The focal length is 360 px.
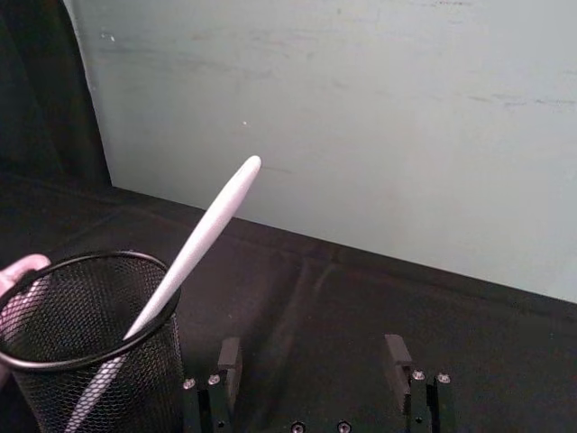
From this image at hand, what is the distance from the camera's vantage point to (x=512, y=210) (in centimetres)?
63.1

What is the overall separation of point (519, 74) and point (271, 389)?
0.561 metres

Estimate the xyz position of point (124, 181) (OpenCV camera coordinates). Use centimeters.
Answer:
(-45.3, -9.8, 98.2)

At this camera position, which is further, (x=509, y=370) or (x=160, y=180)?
(x=160, y=180)

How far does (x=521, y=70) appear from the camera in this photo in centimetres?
52.4

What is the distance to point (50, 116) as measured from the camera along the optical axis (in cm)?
82.7

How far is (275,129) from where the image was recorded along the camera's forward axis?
72.8 centimetres

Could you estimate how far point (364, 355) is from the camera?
29.4cm

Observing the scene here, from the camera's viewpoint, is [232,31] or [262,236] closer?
[262,236]

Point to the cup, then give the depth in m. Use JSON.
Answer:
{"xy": [89, 362], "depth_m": 0.156}

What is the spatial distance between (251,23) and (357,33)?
0.193 metres

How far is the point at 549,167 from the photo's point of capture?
574 millimetres

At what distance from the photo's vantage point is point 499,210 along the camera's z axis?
64.0 cm

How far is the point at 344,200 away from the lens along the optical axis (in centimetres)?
75.1

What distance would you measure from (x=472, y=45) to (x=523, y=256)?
397 mm

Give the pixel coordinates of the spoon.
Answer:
(201,243)

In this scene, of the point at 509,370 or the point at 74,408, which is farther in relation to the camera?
the point at 509,370

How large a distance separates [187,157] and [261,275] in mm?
562

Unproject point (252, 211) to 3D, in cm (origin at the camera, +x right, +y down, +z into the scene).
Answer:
(-8.5, -1.3, 86.1)
